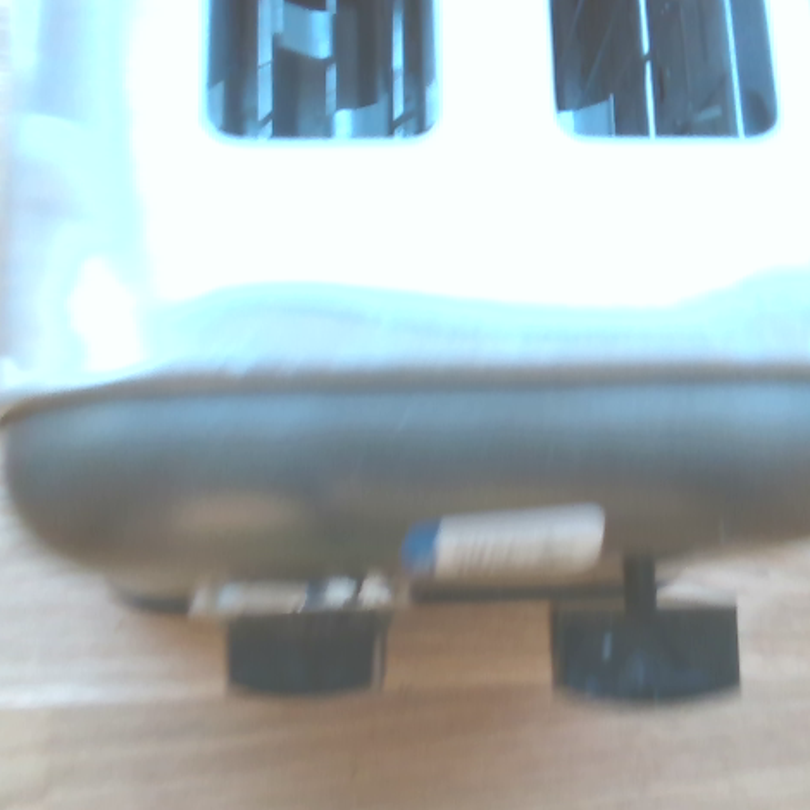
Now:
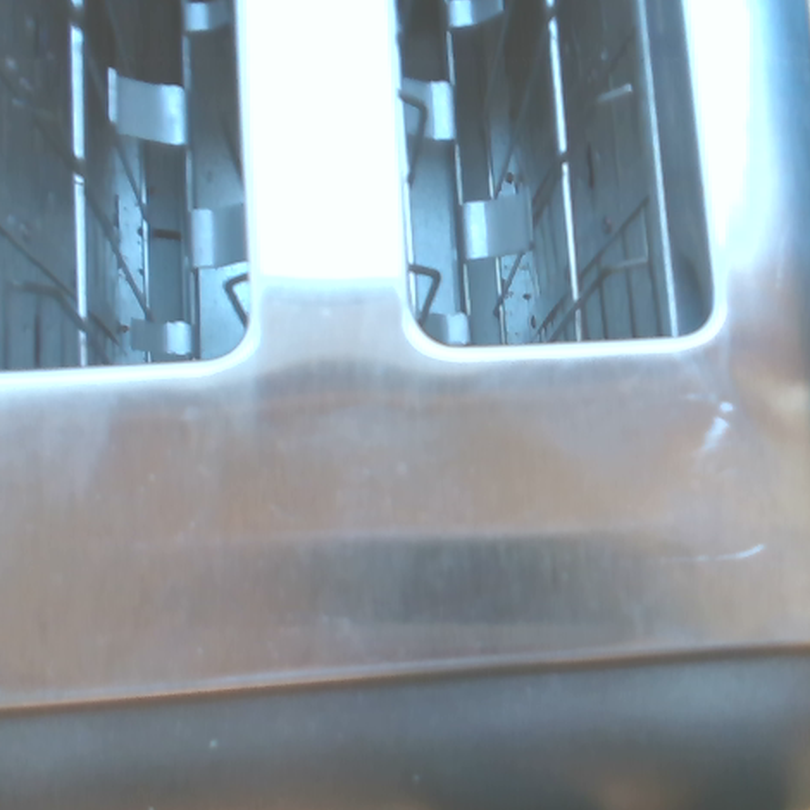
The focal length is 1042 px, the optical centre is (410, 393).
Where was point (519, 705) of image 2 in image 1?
[627, 399]
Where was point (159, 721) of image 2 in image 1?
[366, 391]
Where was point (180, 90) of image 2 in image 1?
[326, 15]
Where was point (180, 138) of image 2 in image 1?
[325, 53]
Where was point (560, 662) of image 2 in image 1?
[658, 368]
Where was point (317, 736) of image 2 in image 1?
[479, 411]
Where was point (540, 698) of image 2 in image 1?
[642, 395]
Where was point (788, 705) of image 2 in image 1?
out of view
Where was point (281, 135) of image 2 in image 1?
out of view
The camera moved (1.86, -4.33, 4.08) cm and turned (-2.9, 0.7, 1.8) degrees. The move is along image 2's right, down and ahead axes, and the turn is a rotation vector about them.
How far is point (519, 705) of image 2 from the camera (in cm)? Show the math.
Match in image 1: (627, 399)
Lens distortion: small
Without the rotation = (627, 399) rotated by (2.9, -0.7, -1.8) degrees = (613, 340)
Shift in y = 340 - 705 = -365 px
Pixels from centre = 340 - 393 = -53 px
Depth = (focal length * move down - pixels from centre * move ahead) / shift = (1042 * (-4.33) - (-53) * 4.08) / (-365) = (-4511.86 - (-216.24)) / (-365) = -4295.62 / (-365) = 11.8 cm
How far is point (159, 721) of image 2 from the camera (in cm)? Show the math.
Match in image 1: (366, 391)
Lens distortion: small
Without the rotation = (366, 391) rotated by (2.9, -0.7, -1.8) degrees = (352, 340)
Shift in y = 340 - 721 = -381 px
Pixels from centre = 340 - 393 = -53 px
Depth = (focal length * move down - pixels from centre * move ahead) / shift = (1042 * (-4.33) - (-53) * 4.08) / (-381) = (-4511.86 - (-216.24)) / (-381) = -4295.62 / (-381) = 11.3 cm
